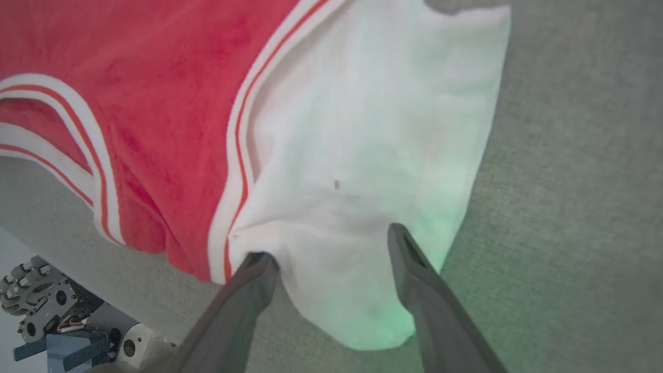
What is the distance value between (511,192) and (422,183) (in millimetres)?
36

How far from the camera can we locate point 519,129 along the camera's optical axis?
0.331 feet

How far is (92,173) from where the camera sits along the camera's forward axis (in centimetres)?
13.8

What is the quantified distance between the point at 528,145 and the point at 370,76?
0.067 meters

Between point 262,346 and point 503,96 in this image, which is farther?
point 262,346

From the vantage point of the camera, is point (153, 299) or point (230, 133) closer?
point (230, 133)

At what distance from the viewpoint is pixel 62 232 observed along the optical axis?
0.159 metres

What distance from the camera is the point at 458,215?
0.107 metres

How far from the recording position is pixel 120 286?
15.4 centimetres

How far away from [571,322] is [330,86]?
13.8 cm

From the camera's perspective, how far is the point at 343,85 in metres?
0.102

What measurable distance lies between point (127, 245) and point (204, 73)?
0.110 metres

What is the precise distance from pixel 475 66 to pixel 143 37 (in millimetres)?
148

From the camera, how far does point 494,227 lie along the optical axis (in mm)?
106

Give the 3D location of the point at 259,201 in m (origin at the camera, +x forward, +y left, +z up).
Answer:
(0.108, 0.030, -0.006)

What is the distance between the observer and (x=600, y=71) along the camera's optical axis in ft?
0.311

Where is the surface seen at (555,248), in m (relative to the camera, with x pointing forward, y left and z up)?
(0.103, -0.090, -0.025)

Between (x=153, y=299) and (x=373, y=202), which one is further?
(x=153, y=299)

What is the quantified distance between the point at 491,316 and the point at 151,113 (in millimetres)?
181

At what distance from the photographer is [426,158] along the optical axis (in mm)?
104

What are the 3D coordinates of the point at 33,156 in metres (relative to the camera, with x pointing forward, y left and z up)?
(0.149, 0.183, 0.019)
